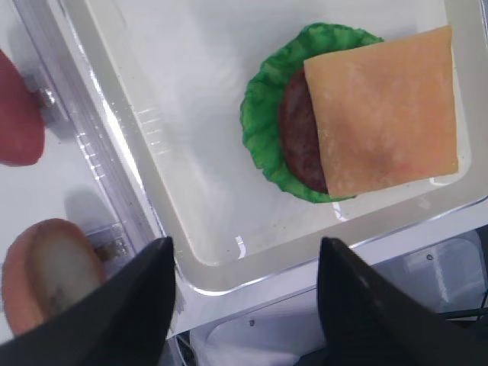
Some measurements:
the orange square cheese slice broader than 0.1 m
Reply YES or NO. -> NO
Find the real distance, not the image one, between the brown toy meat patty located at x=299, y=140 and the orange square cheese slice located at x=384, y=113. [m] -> They're about 0.051 m apart.
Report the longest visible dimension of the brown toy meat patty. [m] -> It comes to about 0.067 m.
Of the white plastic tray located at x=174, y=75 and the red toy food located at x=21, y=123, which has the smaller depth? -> Should be the red toy food.
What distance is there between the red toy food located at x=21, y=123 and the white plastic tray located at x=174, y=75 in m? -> ~0.097 m
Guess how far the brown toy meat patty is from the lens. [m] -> Somewhere near 0.230 m.
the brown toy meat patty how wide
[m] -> 0.023 m wide.
